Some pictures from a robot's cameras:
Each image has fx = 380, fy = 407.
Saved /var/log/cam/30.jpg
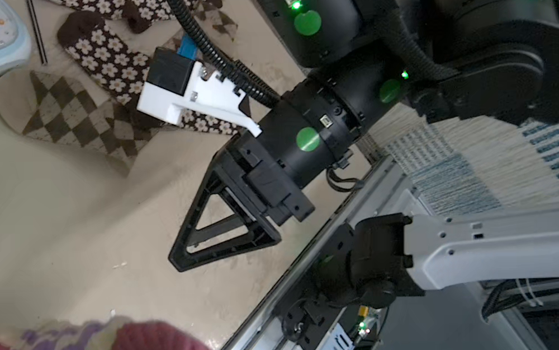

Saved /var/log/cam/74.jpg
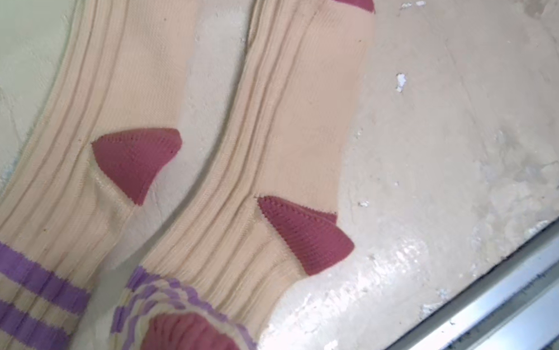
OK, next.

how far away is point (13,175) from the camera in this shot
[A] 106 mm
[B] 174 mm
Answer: B
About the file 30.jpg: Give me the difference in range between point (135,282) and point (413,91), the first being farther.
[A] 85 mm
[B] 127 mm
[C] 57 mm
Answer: B
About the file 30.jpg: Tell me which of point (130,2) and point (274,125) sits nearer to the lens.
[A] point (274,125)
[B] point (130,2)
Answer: A
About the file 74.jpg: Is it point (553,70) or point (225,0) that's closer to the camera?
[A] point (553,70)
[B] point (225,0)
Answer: B
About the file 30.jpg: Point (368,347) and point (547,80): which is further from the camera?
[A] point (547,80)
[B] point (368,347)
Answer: B
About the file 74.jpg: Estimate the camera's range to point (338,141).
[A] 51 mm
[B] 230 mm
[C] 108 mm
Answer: B
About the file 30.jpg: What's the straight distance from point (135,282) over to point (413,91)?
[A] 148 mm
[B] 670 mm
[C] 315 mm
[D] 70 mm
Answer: C
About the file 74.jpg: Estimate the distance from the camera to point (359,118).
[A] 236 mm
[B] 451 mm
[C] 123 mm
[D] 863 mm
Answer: A
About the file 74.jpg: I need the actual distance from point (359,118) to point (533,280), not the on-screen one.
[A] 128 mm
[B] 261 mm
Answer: A
